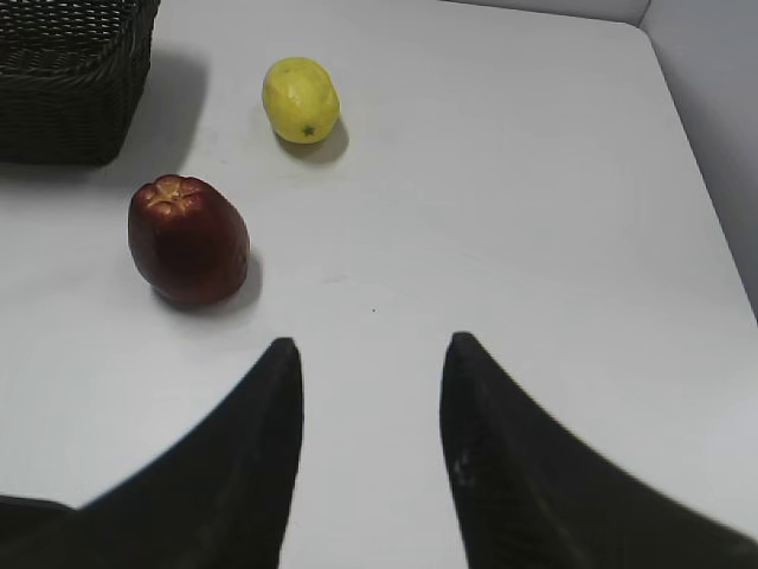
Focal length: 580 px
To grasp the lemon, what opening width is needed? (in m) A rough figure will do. 0.06
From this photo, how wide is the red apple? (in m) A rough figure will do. 0.07
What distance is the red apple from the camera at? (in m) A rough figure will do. 0.37
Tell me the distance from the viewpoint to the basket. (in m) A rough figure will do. 0.41
